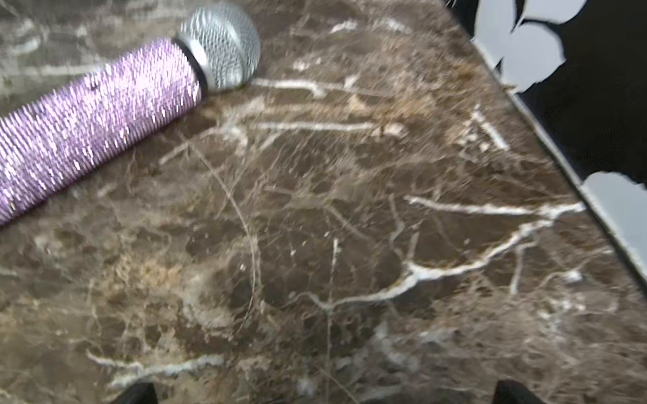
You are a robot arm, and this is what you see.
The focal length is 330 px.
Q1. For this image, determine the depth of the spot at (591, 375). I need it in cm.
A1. About 16.8 cm

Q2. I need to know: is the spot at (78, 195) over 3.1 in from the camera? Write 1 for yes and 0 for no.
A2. 1

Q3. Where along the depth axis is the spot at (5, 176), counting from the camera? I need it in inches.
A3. About 6.3 in

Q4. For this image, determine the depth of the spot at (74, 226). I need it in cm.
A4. About 18.2 cm

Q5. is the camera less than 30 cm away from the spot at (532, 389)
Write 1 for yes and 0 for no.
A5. 1

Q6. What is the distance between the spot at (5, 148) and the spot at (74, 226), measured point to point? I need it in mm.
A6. About 47 mm

